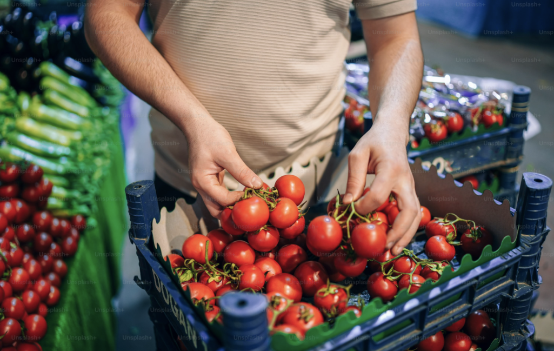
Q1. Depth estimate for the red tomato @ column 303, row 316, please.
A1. It's 67.0 centimetres away.

